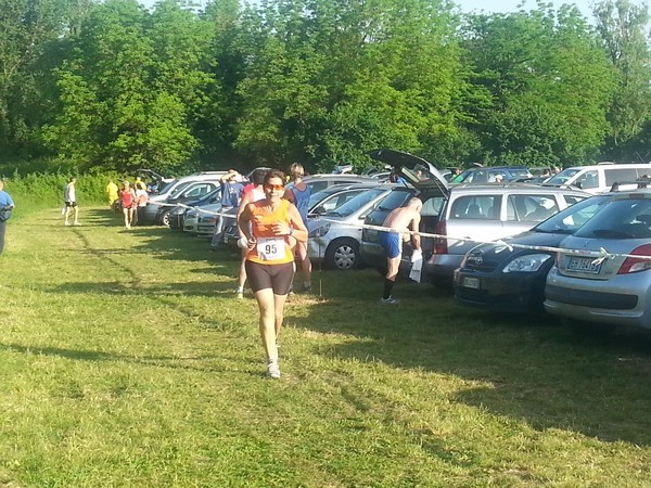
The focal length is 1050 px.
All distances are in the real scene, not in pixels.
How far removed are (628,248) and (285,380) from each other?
11.0 feet

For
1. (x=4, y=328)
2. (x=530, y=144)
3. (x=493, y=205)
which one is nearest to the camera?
(x=4, y=328)

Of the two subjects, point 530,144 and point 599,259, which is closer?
point 599,259

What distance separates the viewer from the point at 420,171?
1440cm

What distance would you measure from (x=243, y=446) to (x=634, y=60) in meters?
71.8

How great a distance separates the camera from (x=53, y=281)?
1684 cm

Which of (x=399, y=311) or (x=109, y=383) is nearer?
(x=109, y=383)

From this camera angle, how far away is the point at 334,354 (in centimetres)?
1005

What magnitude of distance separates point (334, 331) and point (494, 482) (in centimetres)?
562

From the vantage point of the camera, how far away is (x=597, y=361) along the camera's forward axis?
31.7 feet

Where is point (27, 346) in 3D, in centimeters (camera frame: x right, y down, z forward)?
(-296, 102, 1039)

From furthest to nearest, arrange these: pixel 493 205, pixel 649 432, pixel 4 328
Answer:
pixel 493 205, pixel 4 328, pixel 649 432

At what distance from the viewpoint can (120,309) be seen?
1341cm

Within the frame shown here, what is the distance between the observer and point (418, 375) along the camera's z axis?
29.6 ft

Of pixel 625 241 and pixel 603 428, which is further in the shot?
pixel 625 241

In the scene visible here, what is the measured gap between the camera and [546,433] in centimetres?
708

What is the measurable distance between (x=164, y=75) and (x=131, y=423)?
2124 inches

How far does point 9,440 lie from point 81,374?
2170 mm

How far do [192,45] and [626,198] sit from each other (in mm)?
52407

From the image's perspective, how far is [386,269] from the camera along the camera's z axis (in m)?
14.7

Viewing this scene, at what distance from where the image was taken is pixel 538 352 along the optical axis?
10.1 meters

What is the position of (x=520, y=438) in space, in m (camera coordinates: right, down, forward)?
(1.29, 1.29, 6.92)

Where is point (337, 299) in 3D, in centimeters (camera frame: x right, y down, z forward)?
(17, 76, 1430)
